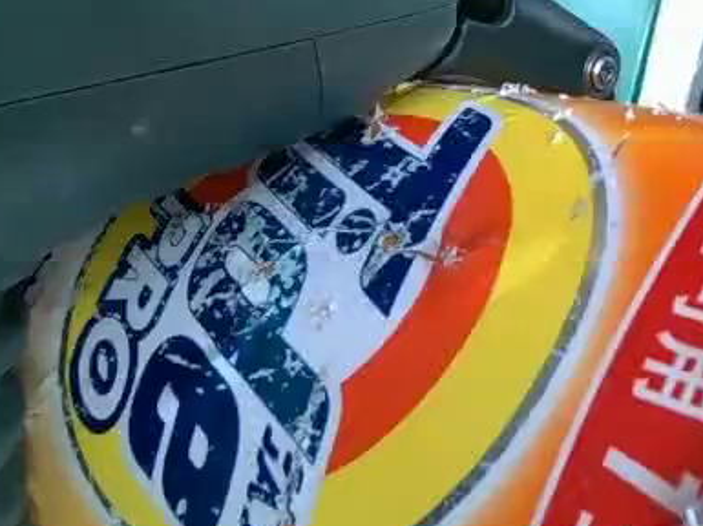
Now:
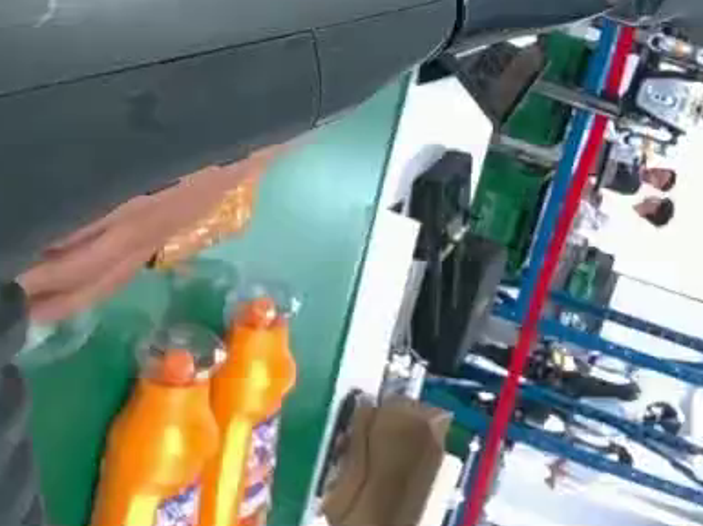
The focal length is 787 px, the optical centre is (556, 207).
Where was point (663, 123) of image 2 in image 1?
out of view
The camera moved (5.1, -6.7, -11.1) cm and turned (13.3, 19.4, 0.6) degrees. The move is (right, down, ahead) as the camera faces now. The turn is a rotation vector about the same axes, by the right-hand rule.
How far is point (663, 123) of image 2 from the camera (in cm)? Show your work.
Same point in image 1: out of view, so can't triangulate
Depth by eye ~ 385.9 cm
